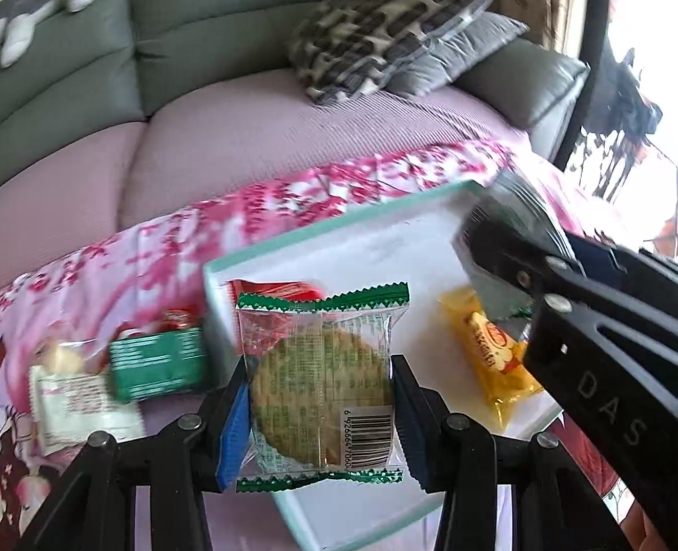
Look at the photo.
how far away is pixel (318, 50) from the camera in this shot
47.1 cm
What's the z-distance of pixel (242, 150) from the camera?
41.4 cm
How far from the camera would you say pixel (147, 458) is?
5.9 cm
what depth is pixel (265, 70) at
72.9 cm
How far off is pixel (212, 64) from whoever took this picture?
66.7 cm
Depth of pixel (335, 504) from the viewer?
15.7 cm
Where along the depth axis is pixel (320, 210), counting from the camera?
32.0 cm
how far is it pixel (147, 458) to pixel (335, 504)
14.4 cm
